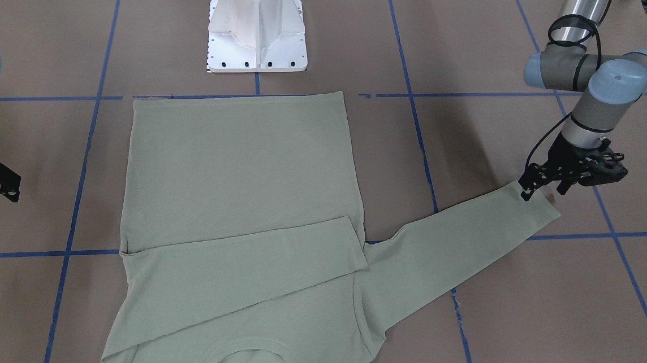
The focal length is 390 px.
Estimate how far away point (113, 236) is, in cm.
83.2
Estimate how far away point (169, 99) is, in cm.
98.1
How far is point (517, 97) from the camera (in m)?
1.037
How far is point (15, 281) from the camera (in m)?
0.782
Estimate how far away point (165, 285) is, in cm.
78.9
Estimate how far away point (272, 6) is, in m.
0.946
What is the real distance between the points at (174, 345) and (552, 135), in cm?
102.6
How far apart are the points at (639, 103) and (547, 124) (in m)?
0.291
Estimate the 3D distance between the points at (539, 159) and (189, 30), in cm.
97.4
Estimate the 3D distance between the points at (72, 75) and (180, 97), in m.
0.291
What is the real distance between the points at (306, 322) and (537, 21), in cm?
111.6
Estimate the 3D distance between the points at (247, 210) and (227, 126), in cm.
22.9
